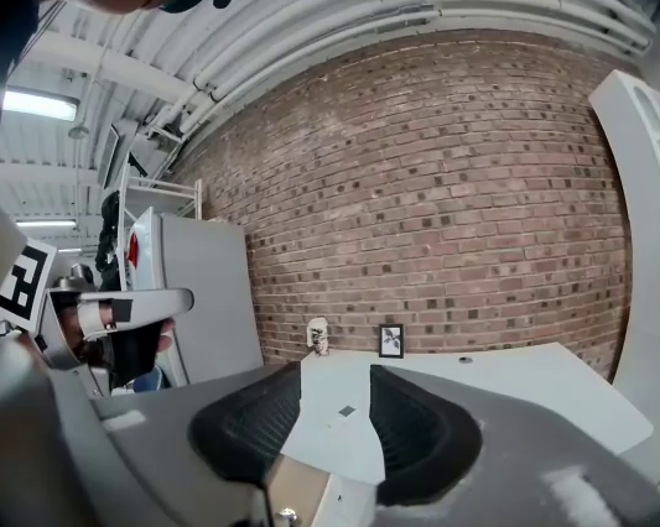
1. Tell me the distance from the viewpoint to the remote at x=347, y=412.
I'd say 45.2 cm.
2. Distance from the point at x=250, y=235 to the remote at x=347, y=412?
Just about 105.2 cm.
3. Find the depth of the point at x=302, y=281.
About 97.1 cm.
4. What depth would a depth sensor at the camera report for the point at x=299, y=434?
38.6 cm from the camera.
5. How far apart, point to point, are the point at x=249, y=238 and the point at x=299, y=434?
About 104.8 cm apart.
6. Which of these two is further from the camera: the point at x=437, y=353, the point at x=235, y=355?
The point at x=235, y=355 is the more distant one.
